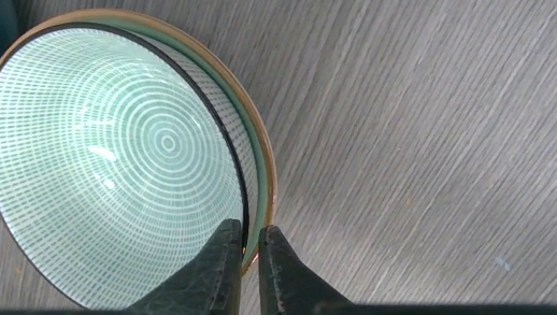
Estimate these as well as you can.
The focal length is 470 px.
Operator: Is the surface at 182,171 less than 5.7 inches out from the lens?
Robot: No.
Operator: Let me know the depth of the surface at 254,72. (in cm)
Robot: 21.6
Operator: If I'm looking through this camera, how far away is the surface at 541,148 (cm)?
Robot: 20.4
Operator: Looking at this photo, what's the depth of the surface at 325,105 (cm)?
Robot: 21.5
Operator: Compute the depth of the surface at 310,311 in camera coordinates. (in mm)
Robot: 78
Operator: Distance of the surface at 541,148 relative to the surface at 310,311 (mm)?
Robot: 168
